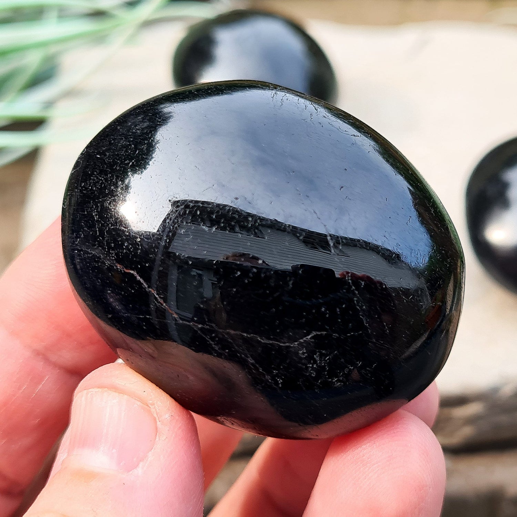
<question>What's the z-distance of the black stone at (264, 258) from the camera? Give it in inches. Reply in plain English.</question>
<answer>The camera is separated from the black stone at (264, 258) by 5.5 inches.</answer>
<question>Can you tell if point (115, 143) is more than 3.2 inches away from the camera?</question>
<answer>yes</answer>
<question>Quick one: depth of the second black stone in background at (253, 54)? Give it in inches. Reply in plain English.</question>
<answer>Looking through the camera, the second black stone in background at (253, 54) is about 10.6 inches away.</answer>
